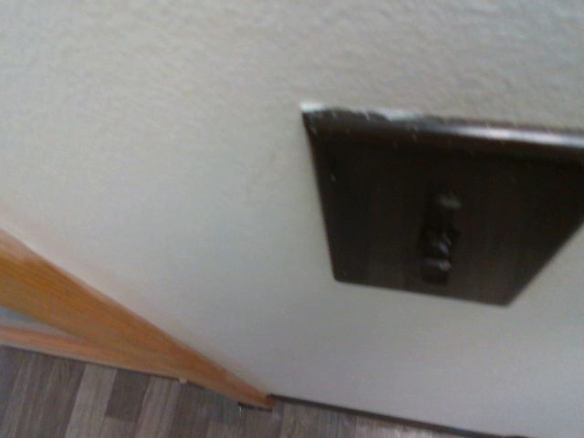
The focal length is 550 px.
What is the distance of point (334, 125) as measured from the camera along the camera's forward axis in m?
0.138

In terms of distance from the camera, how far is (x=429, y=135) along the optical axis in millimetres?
134

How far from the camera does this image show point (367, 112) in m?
0.137

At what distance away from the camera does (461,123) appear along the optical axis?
0.132 metres

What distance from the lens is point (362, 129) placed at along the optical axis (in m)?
0.137

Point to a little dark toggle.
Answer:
(439,238)

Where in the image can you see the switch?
[439,220]

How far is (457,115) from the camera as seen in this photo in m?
0.132

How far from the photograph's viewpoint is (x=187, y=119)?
6.23 inches

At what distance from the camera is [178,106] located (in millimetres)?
153
